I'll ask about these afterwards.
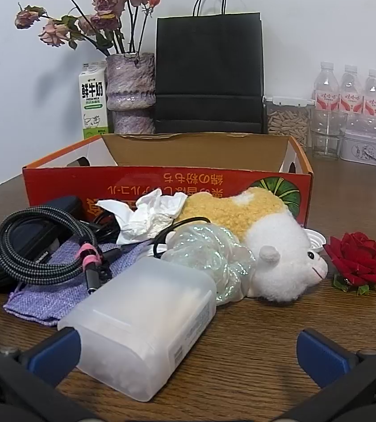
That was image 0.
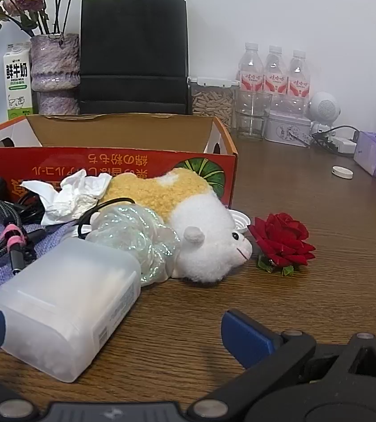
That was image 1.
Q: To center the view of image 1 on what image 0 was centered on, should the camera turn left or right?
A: Left
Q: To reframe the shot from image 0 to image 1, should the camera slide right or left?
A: Right
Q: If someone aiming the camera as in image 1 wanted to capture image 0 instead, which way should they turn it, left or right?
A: Left
